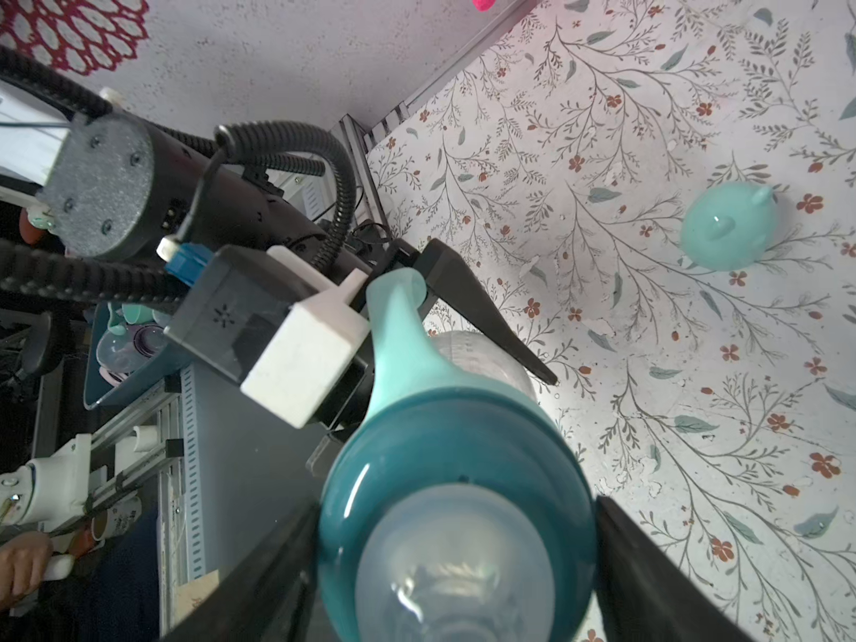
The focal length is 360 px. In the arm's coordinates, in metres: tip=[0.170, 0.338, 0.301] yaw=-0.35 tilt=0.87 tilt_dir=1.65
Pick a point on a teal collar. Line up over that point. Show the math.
Teal collar: at (447, 439)
Going straight down, the gripper lands at: (458, 519)
Error right in the image ~ 0.010 m, ignoring height (the point only appears left of the landing spot because of the viewpoint)
Error up in the image ~ 0.020 m
Image right, in the arm's axes = (cos(yaw), sin(yaw)) = (cos(-0.35), sin(-0.35)) = (0.939, -0.343)
Image up, in the arm's axes = (-sin(yaw), cos(yaw)) = (0.343, 0.939)
Move = error right * image right + error up * image up = 0.010 * (0.939, -0.343) + 0.020 * (0.343, 0.939) = (0.016, 0.015) m
Goal = tip + move = (0.170, 0.338) + (0.016, 0.015) = (0.186, 0.353) m
Length of the move = sqrt(0.016**2 + 0.015**2) = 0.022 m
Lined up already (within 0.02 m)? 0.022 >= 0.02, so no
